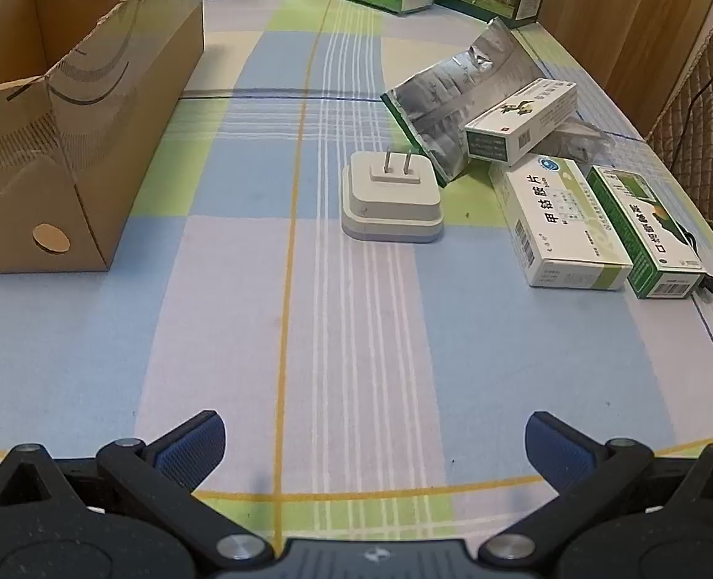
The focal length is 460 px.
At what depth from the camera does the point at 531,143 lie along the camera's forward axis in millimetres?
317

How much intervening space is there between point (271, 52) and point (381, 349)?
391 millimetres

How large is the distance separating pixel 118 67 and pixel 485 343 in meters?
0.272

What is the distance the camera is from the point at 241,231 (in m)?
0.284

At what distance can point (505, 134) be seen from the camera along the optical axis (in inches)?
11.52

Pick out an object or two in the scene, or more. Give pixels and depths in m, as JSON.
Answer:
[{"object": "checked tablecloth", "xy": [287, 343], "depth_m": 0.235}, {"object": "crinkly foil pouch", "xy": [447, 97], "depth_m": 0.320}, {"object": "smooth white plug adapter", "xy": [392, 198], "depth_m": 0.274}]

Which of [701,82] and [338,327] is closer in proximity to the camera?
[338,327]

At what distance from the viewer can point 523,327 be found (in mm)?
255

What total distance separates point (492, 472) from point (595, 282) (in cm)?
14.8

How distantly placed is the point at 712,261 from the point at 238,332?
1.272 ft

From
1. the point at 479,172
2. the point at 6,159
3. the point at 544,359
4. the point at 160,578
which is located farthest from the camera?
the point at 479,172

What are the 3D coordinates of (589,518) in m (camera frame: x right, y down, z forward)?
(0.038, 0.038, 0.062)

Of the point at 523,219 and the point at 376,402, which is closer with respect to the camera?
the point at 376,402

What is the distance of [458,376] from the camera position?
0.231m

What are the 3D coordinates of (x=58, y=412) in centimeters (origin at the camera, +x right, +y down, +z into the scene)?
(-15.1, 6.0, 19.2)

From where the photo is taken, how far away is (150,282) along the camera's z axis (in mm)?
251

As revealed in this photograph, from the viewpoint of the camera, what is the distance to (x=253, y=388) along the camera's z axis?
21.6 centimetres

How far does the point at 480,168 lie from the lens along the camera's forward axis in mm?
354
